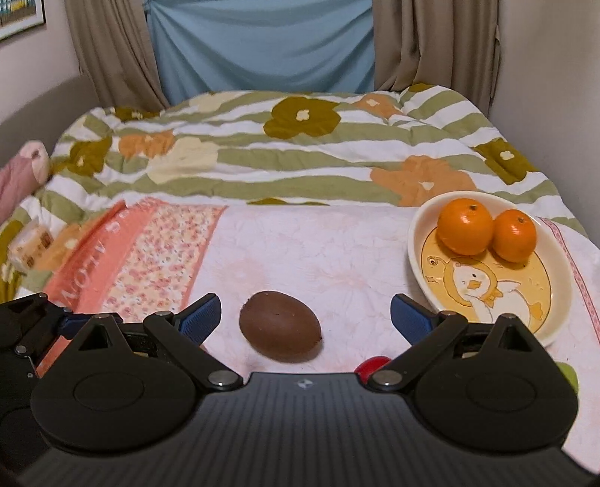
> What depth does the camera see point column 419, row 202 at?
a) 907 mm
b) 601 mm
b) 601 mm
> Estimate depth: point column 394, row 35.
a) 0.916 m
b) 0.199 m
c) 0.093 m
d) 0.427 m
a) 0.916 m
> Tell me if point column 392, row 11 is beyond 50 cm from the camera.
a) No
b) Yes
b) Yes
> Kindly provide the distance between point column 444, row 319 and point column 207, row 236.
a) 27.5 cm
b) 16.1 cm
a) 27.5 cm
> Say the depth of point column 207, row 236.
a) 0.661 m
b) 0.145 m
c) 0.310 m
c) 0.310 m
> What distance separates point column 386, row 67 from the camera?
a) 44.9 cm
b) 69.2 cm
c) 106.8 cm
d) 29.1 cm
c) 106.8 cm
